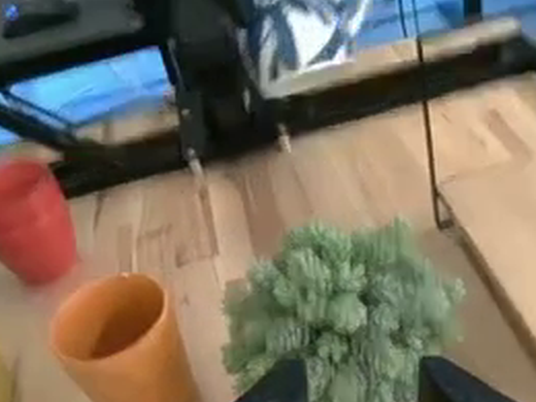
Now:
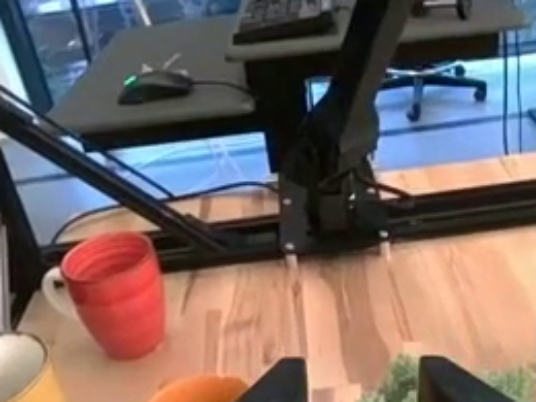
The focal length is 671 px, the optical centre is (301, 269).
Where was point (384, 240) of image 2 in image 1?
[283, 134]
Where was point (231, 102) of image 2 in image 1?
[119, 20]
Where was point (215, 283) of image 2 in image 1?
[123, 200]
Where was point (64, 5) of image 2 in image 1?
out of view
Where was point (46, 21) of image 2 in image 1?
out of view
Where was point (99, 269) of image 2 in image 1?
out of view
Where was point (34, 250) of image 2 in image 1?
out of view
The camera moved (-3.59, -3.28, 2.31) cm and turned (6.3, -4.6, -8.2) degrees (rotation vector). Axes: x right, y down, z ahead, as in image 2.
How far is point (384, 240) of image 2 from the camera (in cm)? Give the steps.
In image 1: (283, 134)
Lens distortion: small
Corrected for the turn = (283, 134) rotated by (-6.3, 4.6, 8.2) degrees = (351, 212)
Shift in x = 351 - 384 = -33 px
Pixels from centre = 351 - 301 = 50 px
Depth = (focal length · move right - pixels from centre · move ahead) / shift = (671 · (-3.59) - 50 · 2.31) / (-33) = (-2408.89 - 115.5) / (-33) = -2524.39 / (-33) = 76.5 cm
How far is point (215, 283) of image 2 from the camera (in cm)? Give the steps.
In image 1: (123, 200)
Lens distortion: small
Corrected for the turn = (123, 200) rotated by (-6.3, 4.6, 8.2) degrees = (187, 254)
Shift in y = 254 - 283 = -29 px
Pixels from centre = 254 - 269 = -15 px
Depth = (focal length · move down - pixels from centre · move ahead) / shift = (671 · (-3.28) - (-15) · 2.31) / (-29) = (-2200.88 - (-34.65)) / (-29) = -2166.23 / (-29) = 74.7 cm
